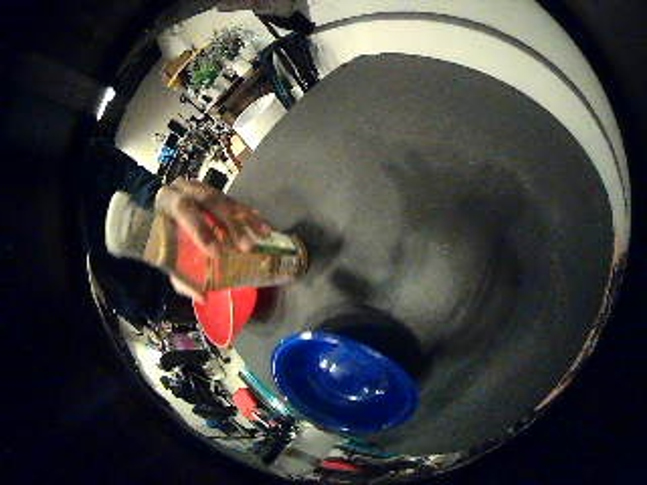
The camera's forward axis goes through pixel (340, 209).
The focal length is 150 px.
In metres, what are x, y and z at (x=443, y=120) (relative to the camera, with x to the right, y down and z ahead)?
(0.154, -0.153, 0.220)

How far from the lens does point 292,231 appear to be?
0.227 metres

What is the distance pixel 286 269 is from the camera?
15.7 cm

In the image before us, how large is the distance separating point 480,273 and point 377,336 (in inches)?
5.60

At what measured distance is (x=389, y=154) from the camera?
0.738 feet

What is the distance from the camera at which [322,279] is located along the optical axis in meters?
0.189

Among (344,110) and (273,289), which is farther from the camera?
(344,110)

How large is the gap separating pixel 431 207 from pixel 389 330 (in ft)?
0.522

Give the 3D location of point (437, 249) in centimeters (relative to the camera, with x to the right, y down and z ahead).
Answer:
(9.7, 4.9, 16.4)

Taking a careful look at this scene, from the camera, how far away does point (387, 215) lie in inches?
7.69

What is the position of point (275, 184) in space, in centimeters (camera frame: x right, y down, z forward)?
(-15.2, -4.5, 27.4)

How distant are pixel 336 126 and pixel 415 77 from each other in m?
0.238

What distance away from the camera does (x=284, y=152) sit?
0.987ft

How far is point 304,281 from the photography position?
0.194 meters

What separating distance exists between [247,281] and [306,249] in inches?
3.98

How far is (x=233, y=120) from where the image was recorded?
0.658 m

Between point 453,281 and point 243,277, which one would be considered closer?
point 243,277

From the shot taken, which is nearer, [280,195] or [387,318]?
[387,318]

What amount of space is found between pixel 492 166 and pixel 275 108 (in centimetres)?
85.7

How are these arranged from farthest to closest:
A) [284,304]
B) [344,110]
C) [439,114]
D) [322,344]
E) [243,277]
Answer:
[344,110], [439,114], [284,304], [322,344], [243,277]

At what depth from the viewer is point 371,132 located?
249mm

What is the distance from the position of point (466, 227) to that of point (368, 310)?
15.4 cm

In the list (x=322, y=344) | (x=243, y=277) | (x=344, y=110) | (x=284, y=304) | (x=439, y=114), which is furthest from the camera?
(x=344, y=110)
